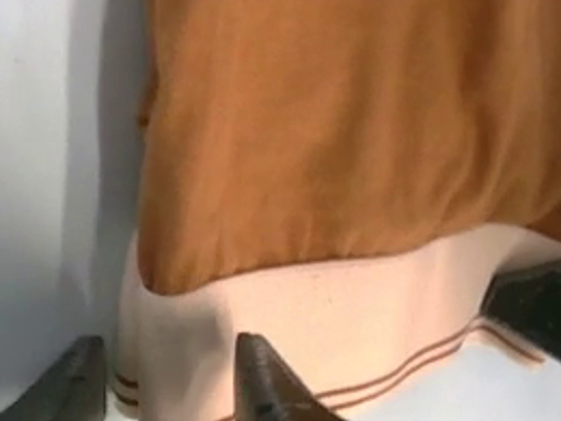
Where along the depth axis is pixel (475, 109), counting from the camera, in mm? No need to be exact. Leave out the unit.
208
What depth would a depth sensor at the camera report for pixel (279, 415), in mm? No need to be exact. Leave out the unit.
103
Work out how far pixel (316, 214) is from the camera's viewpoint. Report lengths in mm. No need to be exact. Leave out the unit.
178
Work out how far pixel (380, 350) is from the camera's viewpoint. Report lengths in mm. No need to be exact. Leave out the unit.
213
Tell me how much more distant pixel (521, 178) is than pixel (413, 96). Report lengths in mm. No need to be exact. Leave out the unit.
36
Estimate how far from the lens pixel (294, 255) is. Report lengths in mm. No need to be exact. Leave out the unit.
177
